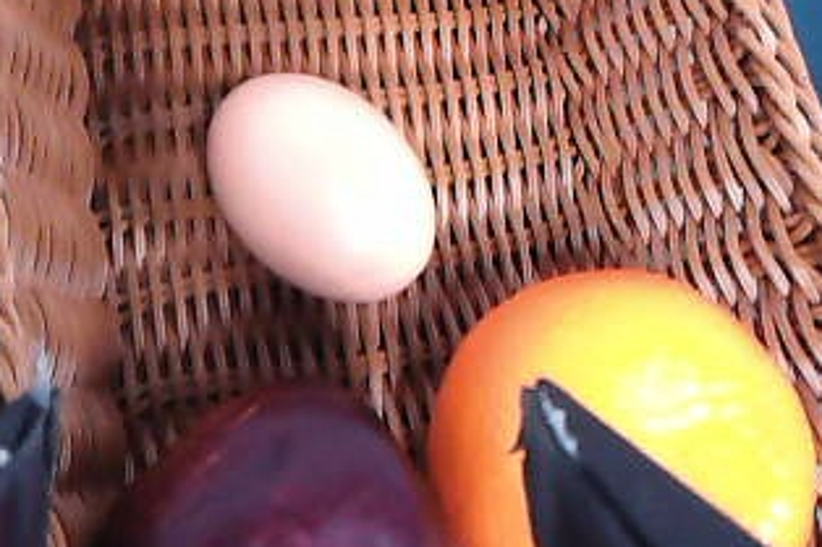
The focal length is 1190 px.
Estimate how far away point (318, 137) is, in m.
0.265
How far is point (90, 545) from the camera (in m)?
0.234
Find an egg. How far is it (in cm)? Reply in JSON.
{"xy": [318, 187], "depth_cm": 26.0}
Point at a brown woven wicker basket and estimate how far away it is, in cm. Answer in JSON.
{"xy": [611, 108], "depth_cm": 31.4}
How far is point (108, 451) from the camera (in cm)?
25.7
